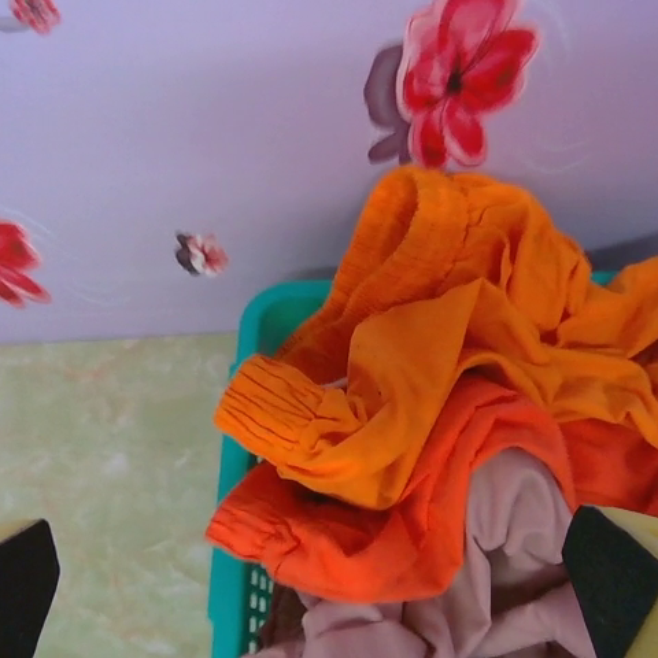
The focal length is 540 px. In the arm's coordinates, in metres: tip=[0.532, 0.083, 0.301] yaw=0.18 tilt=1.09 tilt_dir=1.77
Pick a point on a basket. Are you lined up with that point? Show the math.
Basket: pixel (233, 473)
Going straight down, the gripper lands at: (334, 649)
Gap right in the image ≈ -0.049 m
Gap up in the image ≈ 0.085 m
Image right, in the arm's axes = (cos(yaw), sin(yaw)) = (cos(0.18), sin(0.18)) = (0.984, 0.179)
Image up, in the arm's axes = (-sin(yaw), cos(yaw)) = (-0.179, 0.984)
Move = gap right · image right + gap up · image up = -0.049 · (0.984, 0.179) + 0.085 · (-0.179, 0.984) = (-0.063, 0.075) m
Goal = tip + move = (0.532, 0.083) + (-0.063, 0.075) = (0.469, 0.158) m
Length of the move = √((-0.063)² + 0.075²) = 0.098 m
Lined up (within 0.02 m)? 0.098 ≥ 0.02, so no
